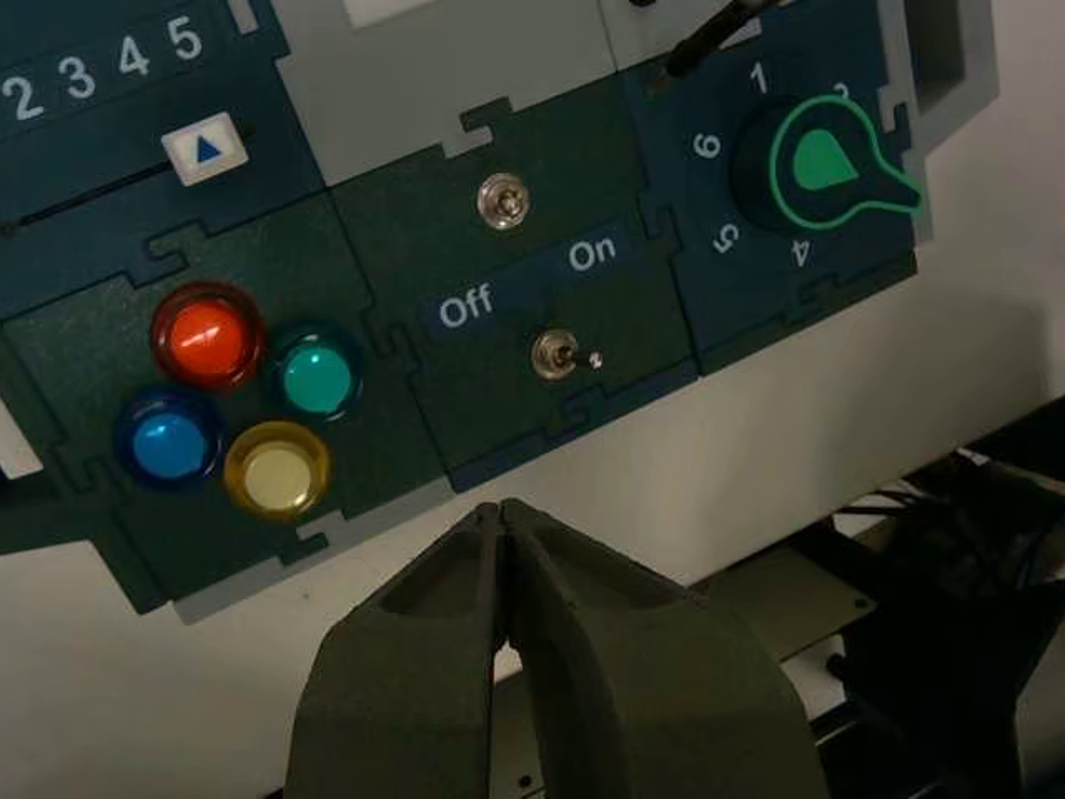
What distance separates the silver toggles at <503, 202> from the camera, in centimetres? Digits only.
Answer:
22.9
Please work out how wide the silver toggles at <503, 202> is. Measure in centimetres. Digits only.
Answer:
1.7
